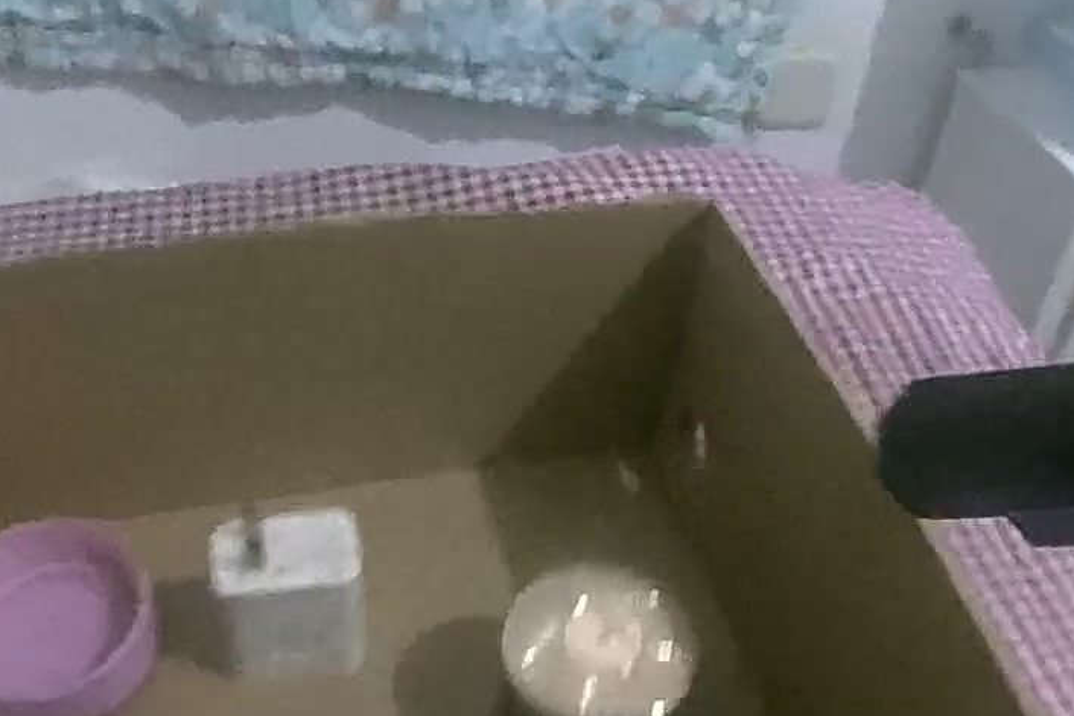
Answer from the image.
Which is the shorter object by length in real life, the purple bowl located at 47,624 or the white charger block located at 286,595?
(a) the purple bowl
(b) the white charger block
(b)
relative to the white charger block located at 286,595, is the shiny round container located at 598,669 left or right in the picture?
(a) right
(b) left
(a)
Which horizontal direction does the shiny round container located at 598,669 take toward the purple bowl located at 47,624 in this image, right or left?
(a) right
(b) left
(b)
